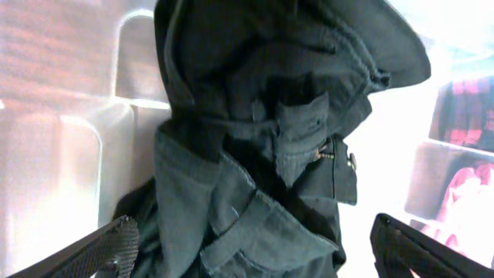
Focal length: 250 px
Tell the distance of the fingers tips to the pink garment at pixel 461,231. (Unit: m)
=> 0.407
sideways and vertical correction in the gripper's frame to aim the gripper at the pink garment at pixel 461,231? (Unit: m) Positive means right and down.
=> 0.302, 0.199
